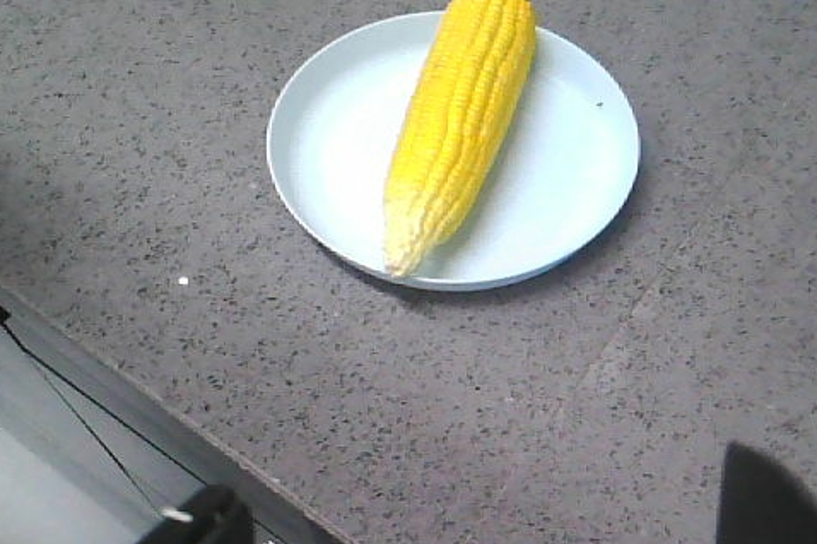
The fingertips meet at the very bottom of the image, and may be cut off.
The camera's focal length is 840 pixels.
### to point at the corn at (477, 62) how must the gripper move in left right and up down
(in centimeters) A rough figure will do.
Left: 0 centimeters; up: 4 centimeters.

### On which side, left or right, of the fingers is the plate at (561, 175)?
Right.

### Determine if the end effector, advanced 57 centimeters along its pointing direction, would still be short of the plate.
No.

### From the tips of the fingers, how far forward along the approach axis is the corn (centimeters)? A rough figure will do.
Roughly 32 centimeters.

